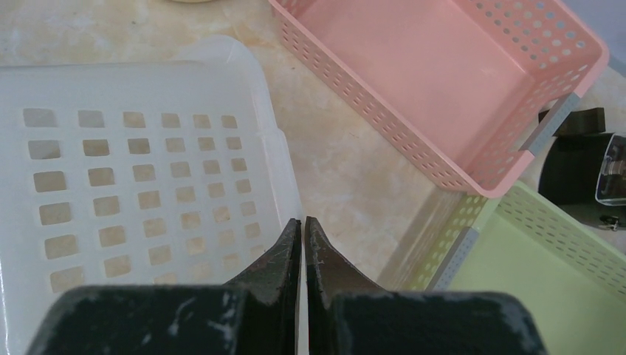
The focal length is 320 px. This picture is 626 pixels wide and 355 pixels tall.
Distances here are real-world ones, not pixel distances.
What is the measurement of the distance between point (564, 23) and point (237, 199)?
38.8 centimetres

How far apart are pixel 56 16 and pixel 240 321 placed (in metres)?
0.47

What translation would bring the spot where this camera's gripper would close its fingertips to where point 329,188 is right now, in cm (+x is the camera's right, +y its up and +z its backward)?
(2.3, 1.0, -21.7)

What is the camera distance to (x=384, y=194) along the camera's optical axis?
372 millimetres

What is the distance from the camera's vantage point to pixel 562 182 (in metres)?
0.37

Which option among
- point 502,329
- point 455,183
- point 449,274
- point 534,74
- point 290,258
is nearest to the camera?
point 502,329

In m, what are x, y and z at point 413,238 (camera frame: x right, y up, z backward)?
(0.117, -0.068, -0.372)

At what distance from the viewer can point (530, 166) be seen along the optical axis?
1.290 feet

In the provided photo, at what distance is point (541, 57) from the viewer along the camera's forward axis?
375 mm

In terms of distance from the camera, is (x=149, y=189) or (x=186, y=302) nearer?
(x=186, y=302)

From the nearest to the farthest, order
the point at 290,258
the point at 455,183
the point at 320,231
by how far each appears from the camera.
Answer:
the point at 290,258 < the point at 320,231 < the point at 455,183

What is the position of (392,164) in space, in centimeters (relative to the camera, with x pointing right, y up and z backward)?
(9.3, 1.8, -37.6)

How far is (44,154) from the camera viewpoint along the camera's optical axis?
13.3 centimetres

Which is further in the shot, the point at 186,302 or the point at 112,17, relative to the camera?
the point at 112,17

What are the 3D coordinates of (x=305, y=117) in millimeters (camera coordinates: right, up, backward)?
(-8, 72, -370)

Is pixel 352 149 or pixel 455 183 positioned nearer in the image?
pixel 455 183

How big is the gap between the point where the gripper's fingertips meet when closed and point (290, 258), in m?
0.06

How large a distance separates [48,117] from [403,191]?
0.33 meters

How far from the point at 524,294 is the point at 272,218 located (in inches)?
14.43

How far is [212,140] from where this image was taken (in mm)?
160

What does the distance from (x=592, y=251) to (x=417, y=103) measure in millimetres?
243

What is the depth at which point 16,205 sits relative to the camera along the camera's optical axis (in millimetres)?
123

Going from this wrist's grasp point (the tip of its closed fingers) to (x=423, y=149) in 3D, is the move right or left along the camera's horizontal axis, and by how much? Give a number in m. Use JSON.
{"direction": "right", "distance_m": 0.113}

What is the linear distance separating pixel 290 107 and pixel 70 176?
26.0 cm

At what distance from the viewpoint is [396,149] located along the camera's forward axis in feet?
1.24

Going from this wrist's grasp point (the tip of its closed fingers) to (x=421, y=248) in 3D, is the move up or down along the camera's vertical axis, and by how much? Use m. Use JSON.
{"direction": "down", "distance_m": 0.059}

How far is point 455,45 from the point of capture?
39.2 centimetres
